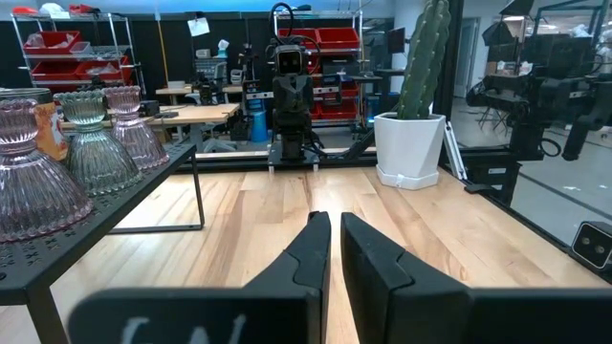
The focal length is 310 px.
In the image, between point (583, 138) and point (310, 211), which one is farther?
point (583, 138)

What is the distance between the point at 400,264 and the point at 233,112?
2.305m

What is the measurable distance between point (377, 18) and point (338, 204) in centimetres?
456.5

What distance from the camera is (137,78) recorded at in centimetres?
430.0

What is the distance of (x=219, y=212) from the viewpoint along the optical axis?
1.822ft

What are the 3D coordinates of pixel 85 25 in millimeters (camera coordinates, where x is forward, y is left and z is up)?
(4048, 2948, 1980)

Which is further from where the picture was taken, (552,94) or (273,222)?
(552,94)

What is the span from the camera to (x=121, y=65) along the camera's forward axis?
3996 millimetres

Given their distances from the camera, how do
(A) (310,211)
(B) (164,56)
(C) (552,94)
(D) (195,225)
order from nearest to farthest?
(D) (195,225), (A) (310,211), (C) (552,94), (B) (164,56)

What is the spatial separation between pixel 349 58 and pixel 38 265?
15.899ft

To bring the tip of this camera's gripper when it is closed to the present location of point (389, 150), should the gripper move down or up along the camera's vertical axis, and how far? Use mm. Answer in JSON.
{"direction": "up", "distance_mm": 69}

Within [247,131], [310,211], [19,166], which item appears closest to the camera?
[19,166]

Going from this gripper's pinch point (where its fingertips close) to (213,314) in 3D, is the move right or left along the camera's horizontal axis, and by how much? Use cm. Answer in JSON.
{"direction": "left", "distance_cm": 2.1}

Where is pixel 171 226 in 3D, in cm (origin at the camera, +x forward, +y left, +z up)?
(50.4, 22.4, -8.5)

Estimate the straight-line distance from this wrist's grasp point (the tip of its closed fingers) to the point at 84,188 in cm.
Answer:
27.4

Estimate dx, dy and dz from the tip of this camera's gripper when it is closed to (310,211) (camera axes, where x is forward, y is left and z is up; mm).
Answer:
(441, 7, -46)

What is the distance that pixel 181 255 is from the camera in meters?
0.430

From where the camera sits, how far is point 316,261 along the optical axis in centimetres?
7.0

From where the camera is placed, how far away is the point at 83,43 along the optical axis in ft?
12.961

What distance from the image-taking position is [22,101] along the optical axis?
22.7 centimetres

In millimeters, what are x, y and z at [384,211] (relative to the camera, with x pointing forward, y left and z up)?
(543, -134, -64)

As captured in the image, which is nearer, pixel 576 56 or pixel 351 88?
pixel 576 56

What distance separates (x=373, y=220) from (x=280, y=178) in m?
0.274

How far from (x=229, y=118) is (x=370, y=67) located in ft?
9.698

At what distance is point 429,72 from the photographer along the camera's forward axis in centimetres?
57.7

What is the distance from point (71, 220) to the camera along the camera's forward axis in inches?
9.13

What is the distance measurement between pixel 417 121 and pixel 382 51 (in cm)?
434.6
